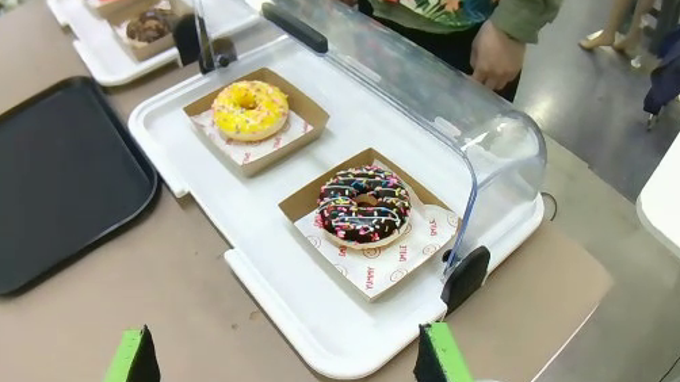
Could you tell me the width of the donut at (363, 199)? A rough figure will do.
About 9 cm.
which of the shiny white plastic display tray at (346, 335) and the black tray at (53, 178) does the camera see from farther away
The black tray.
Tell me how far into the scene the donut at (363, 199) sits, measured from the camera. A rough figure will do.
About 48 cm.
